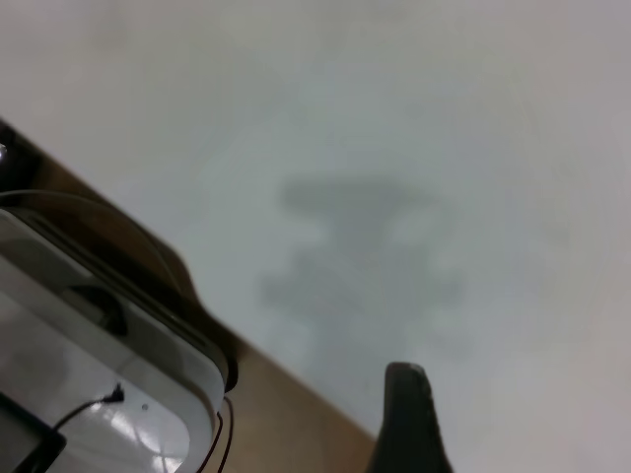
**What is the distance between the camera and the point at (165,126)?**
About 48.0 centimeters.

**What is the distance between the camera and the point at (625,262)?**
About 50.2 centimeters.

**What is the distance between the camera and the point at (420,279)?**
About 49.9 centimeters.

**What is the distance between the camera and the point at (515,416)?**
About 51.4 centimeters.

**What is the distance between the camera and the point at (235,30)?**
About 47.4 centimeters.

